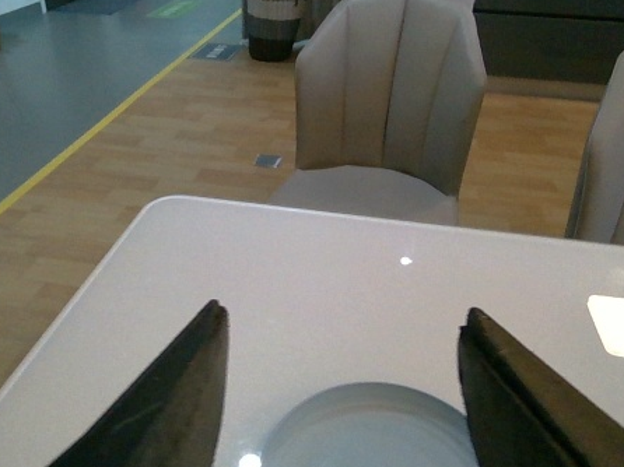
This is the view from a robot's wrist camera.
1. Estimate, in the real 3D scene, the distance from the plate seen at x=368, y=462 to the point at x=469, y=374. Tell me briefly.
Just about 41.4 centimetres.
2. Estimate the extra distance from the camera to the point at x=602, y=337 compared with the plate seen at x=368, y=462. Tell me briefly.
About 15.2 centimetres further away.
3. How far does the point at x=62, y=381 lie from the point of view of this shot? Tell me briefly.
Looks like 54.5 centimetres.
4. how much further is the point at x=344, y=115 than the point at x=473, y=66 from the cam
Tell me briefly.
Around 17.5 centimetres, I think.
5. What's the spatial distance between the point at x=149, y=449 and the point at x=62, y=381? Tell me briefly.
54.4 centimetres or so.
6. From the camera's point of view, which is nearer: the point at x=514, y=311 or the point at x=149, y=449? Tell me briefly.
The point at x=149, y=449 is nearer.
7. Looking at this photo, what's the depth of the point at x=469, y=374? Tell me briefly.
The camera is 9.6 centimetres from the point at x=469, y=374.
